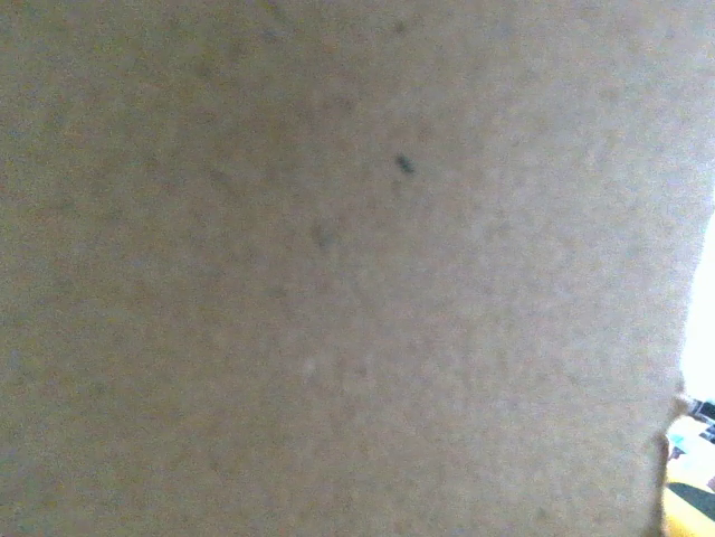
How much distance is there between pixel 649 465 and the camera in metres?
0.055
